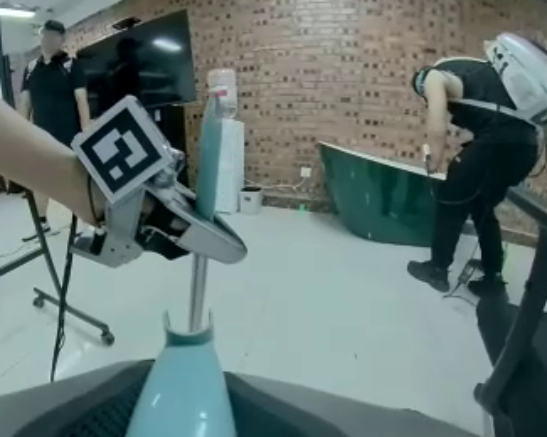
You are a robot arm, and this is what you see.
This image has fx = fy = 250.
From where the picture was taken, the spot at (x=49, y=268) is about 0.751 m away.
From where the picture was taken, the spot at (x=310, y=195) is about 2.585 m away.
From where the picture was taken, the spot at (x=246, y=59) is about 2.246 m away.
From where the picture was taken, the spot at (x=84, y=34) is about 2.323 m away.
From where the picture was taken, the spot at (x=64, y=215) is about 2.060 m away.
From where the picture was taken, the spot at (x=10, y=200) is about 2.604 m away.
